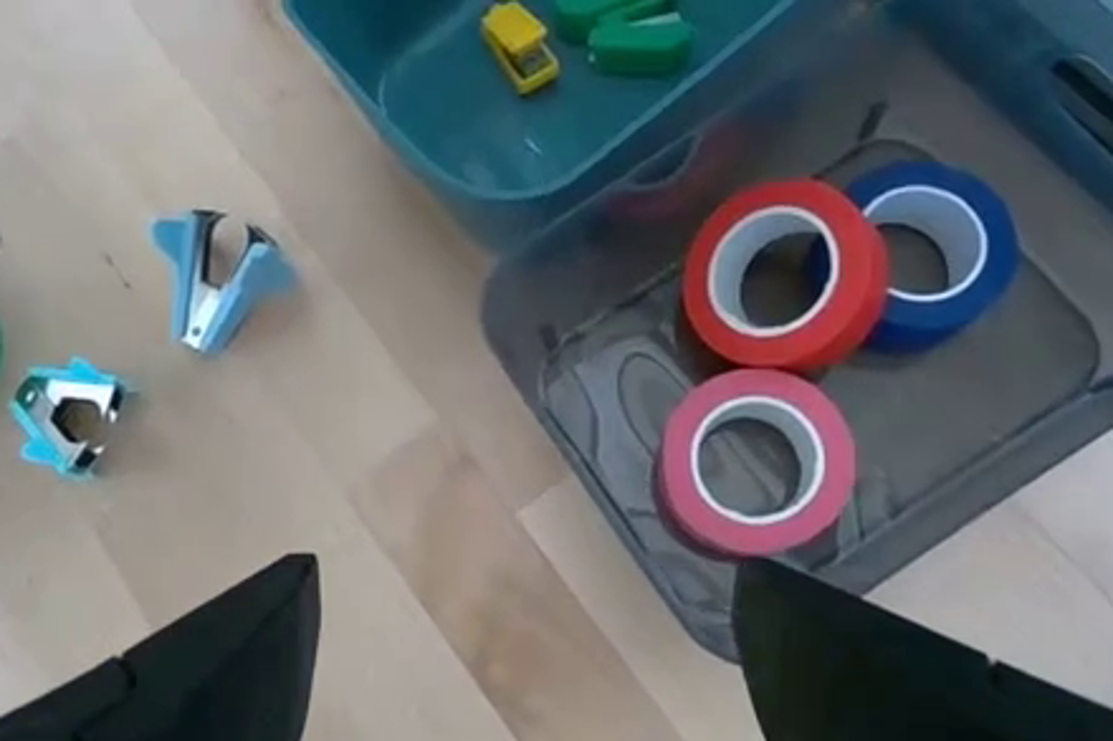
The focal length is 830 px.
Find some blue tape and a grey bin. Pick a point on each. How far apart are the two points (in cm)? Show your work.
Blue tape: at (934, 238), depth ≈ 29.3 cm
Grey bin: at (1030, 416), depth ≈ 28.3 cm
Difference across the image ≈ 7.0 cm
Depth difference = 29.3 − 28.3 = 1.0 cm
Straight-line distance = √(difference across the image² + depth difference²) = √(7.0² + 1.0²) = 7.1 cm
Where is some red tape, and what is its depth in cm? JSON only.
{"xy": [782, 269], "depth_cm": 30.2}
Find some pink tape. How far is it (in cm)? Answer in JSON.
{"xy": [760, 456], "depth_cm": 29.8}
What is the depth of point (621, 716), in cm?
28.9
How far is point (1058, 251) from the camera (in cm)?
29.1
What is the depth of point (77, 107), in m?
0.381
